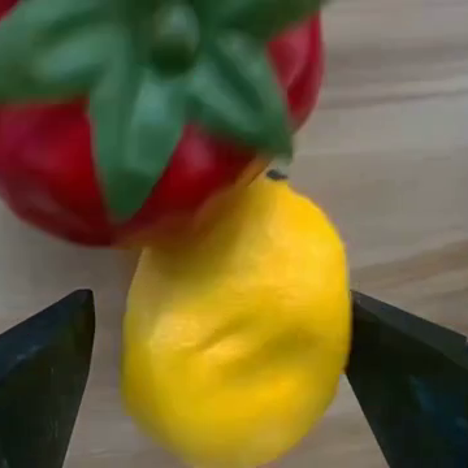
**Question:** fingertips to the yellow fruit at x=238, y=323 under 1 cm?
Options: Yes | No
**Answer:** No

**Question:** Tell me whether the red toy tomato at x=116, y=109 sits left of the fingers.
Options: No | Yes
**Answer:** Yes

